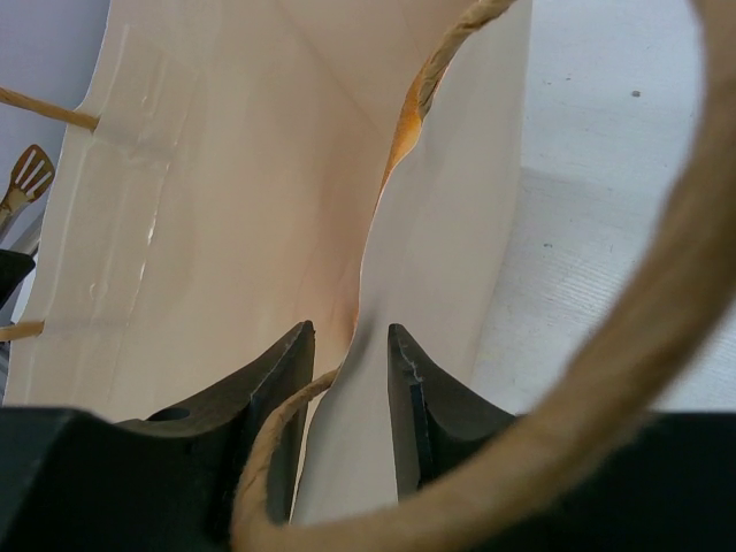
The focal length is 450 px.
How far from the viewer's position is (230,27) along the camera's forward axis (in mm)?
195

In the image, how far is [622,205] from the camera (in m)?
0.361

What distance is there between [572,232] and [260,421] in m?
0.356

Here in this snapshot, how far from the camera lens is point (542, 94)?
39.6cm

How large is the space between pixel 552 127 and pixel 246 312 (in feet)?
0.992

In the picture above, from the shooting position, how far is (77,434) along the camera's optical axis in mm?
35

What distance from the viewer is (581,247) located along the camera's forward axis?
37.0 cm

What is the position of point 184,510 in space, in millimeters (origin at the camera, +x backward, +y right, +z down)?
(-55, -23, 28)

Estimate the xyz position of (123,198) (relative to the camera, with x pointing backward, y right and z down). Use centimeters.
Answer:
(-17.5, -9.6, -3.3)

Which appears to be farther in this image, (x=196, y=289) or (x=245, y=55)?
(x=196, y=289)

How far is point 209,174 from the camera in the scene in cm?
21.6

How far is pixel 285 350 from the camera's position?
11.4 centimetres

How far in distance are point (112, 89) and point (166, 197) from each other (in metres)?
0.051

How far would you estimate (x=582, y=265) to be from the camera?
0.368m

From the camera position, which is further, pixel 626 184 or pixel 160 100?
pixel 626 184

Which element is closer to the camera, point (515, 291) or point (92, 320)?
point (92, 320)

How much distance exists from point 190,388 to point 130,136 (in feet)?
0.449

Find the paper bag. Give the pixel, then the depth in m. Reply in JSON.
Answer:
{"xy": [207, 207], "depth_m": 0.222}
